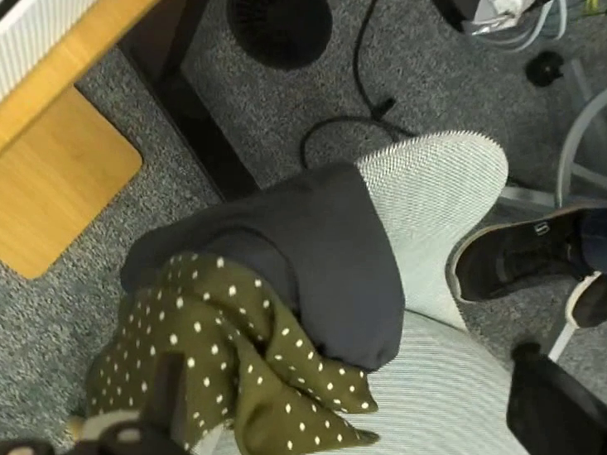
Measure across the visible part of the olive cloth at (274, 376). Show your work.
Actual span ≈ 16.7 cm
Edges: (119, 323), (374, 410)
Apparent span = √((374 − 119)² + (410 − 323)²) = 269 px
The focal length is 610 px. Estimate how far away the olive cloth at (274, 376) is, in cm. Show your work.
Depth = focal length × actual span ÷ apparent span = 610 × 16.7 ÷ 269 = 37.9 cm
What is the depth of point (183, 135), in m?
1.096
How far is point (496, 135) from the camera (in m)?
1.344
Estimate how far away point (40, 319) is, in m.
1.069
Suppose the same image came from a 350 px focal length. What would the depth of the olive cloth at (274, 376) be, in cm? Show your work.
Depth = focal length × actual span ÷ apparent span = 350 × 16.7 ÷ 269 = 21.7 cm
